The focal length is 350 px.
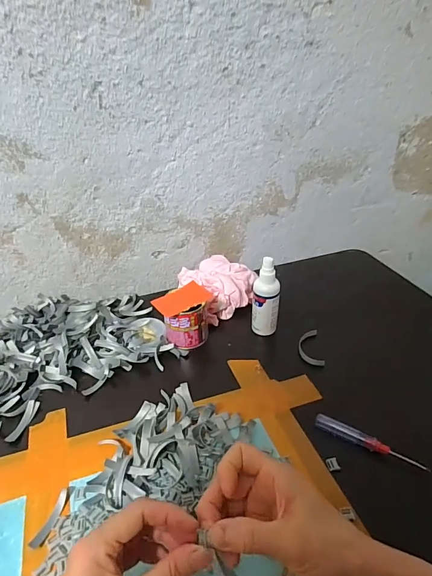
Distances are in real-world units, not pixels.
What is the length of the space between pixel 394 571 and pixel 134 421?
0.951 feet

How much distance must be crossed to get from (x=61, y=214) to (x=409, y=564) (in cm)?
55.9

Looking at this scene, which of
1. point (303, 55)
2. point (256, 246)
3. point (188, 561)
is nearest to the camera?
point (188, 561)

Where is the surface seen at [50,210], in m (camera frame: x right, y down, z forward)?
(-0.246, -0.116, 0.528)

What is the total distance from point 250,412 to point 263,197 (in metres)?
0.379

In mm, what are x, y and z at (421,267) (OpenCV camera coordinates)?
(526, -53, 908)

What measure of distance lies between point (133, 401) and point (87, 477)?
0.119 m

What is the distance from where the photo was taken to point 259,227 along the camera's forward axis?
2.214 feet

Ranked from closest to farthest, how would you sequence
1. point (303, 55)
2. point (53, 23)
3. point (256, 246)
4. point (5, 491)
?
point (5, 491), point (53, 23), point (303, 55), point (256, 246)

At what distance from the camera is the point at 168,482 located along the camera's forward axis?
0.369 m

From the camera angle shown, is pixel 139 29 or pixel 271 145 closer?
pixel 139 29

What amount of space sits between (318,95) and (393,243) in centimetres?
42.0

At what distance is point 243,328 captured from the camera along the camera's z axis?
1.987ft

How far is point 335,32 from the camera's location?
533 mm

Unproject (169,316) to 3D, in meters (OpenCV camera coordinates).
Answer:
(-0.065, 0.039, 0.497)

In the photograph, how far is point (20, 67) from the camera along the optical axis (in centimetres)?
43.0

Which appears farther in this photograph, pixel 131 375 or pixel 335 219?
pixel 335 219

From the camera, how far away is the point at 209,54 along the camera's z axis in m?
0.492

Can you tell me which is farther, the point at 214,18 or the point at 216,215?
the point at 216,215

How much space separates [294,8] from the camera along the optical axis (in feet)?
1.634

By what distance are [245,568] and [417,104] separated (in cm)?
75.7

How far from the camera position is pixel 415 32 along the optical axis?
57.4 cm

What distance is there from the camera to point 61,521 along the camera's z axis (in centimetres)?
34.4
